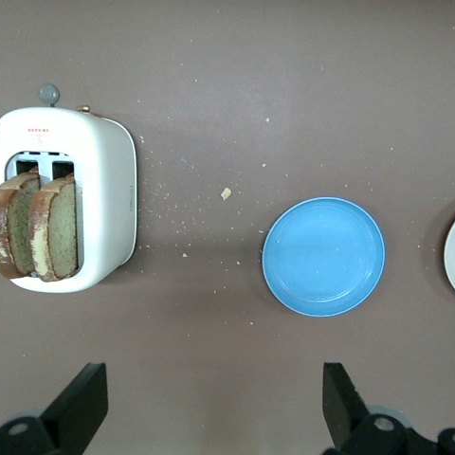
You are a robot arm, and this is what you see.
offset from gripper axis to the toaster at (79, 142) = left 0.174 m / up 0.142 m
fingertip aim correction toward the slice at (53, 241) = left 0.183 m / up 0.033 m
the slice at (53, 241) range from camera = 0.379 m
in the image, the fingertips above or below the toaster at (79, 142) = below
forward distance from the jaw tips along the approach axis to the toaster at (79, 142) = 0.268 m
